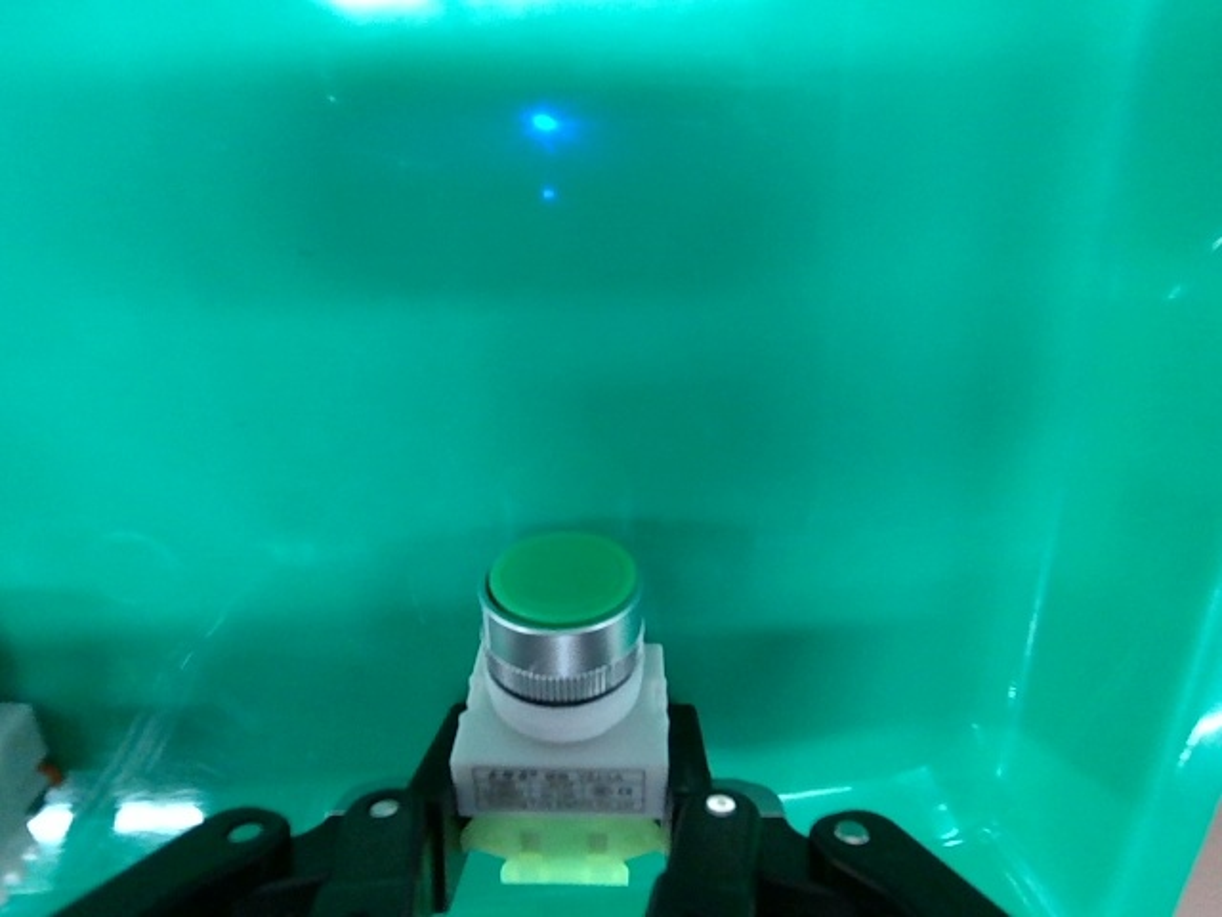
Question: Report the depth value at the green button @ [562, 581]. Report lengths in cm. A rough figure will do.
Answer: 12 cm

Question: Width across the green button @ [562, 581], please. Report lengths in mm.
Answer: 24 mm

